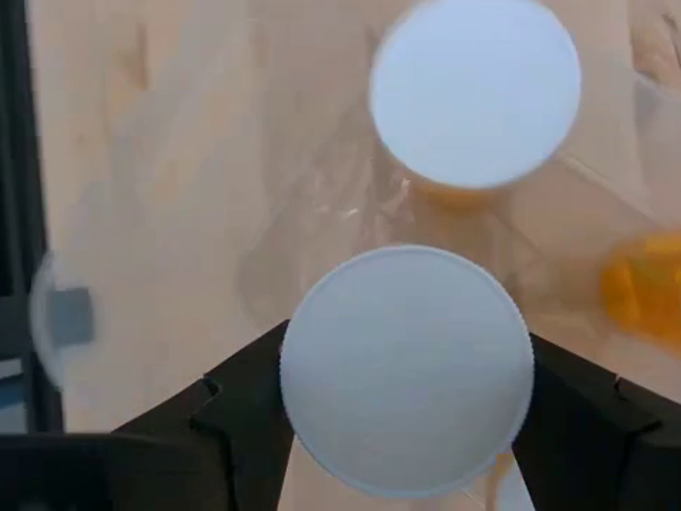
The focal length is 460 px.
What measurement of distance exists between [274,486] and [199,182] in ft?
0.448

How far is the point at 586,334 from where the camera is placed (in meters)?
0.156

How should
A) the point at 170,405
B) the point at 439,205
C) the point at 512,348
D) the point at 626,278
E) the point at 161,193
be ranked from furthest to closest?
the point at 161,193 → the point at 439,205 → the point at 626,278 → the point at 512,348 → the point at 170,405

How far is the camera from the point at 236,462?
63 mm

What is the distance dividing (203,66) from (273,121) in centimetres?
3.9

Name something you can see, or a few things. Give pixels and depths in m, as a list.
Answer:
- white-capped medicine bottle (406,372): 0.091 m

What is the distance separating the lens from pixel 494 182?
9.8cm

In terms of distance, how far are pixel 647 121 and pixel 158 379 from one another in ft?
0.688

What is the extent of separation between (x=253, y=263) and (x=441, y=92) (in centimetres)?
10.9

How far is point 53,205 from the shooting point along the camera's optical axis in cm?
20.5

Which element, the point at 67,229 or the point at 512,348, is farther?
the point at 67,229

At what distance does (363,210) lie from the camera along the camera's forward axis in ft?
0.572

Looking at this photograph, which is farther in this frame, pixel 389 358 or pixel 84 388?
pixel 84 388

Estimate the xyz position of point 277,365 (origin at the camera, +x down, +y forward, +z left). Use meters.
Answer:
(0.019, 0.082, 0.011)

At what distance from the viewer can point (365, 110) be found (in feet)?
0.571

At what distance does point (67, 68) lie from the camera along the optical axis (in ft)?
0.668

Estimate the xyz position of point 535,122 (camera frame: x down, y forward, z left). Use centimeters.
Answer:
(-2.8, 9.6, -4.1)

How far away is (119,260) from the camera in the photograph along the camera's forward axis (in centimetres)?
19.8
